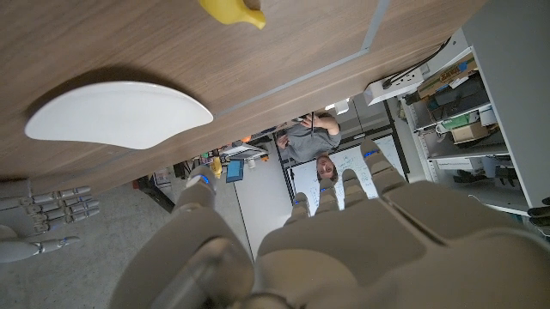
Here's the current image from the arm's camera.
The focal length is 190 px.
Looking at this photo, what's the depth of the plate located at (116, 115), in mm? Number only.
303
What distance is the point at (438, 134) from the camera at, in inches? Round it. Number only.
75
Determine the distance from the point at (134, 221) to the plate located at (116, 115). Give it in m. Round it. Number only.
1.10
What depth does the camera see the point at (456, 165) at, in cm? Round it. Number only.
169
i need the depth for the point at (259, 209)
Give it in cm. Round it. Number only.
252
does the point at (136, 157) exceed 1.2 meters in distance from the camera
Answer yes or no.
No
